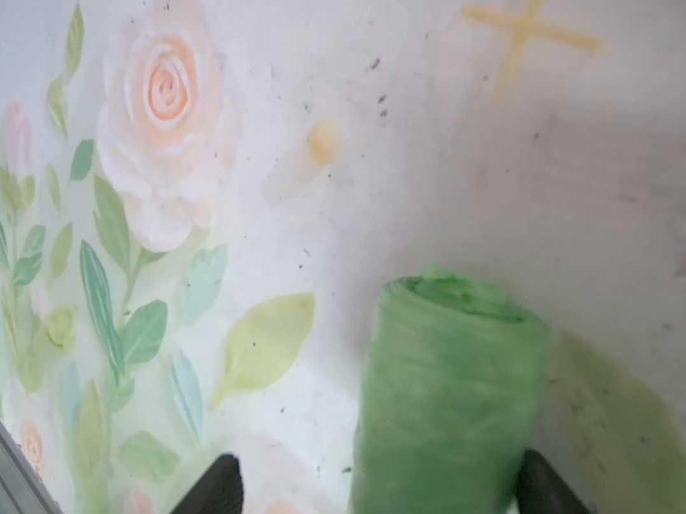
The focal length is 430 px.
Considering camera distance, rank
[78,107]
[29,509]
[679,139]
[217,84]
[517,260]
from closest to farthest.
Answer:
[679,139] < [517,260] < [217,84] < [78,107] < [29,509]

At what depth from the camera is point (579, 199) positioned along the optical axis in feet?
0.29

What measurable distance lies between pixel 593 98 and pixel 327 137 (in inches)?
2.81

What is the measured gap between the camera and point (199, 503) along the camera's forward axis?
0.08 meters

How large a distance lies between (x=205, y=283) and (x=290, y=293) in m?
0.04

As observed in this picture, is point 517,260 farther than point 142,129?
No

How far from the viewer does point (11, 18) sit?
24.7 centimetres

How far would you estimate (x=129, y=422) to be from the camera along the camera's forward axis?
0.21 meters

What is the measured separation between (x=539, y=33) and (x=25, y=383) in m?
0.32

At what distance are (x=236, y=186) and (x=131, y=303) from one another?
0.08 metres

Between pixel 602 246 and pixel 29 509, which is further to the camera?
pixel 29 509

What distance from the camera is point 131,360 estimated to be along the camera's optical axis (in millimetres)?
204

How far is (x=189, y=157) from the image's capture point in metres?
0.17

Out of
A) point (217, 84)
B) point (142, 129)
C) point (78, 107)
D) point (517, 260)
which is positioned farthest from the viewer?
point (78, 107)

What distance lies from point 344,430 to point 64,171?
7.46 inches

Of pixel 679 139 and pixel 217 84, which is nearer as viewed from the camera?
pixel 679 139

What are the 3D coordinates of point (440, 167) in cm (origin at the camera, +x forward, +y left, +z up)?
(10.7, -2.5, 2.1)

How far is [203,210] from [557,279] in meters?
0.12

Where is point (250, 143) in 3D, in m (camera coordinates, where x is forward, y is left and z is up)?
(0.147, 0.031, 0.036)

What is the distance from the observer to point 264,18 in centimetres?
13.7

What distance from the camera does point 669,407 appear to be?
8.4 cm

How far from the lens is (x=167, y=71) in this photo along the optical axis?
169mm

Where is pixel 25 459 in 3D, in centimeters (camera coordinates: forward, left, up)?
(28.6, 19.2, -11.3)
